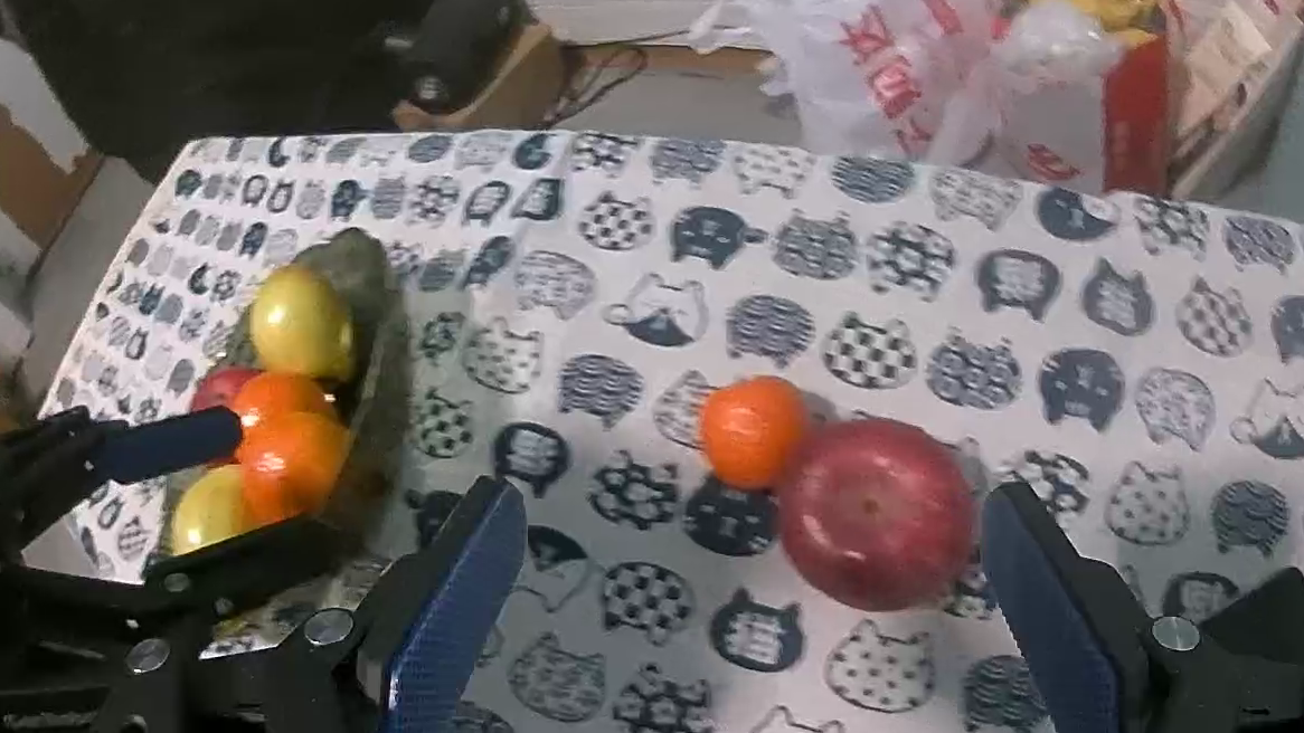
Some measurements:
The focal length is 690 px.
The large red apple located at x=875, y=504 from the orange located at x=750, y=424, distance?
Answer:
6.0 cm
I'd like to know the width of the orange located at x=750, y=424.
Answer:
4.2 cm
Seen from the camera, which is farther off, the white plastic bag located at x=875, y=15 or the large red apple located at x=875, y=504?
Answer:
The white plastic bag
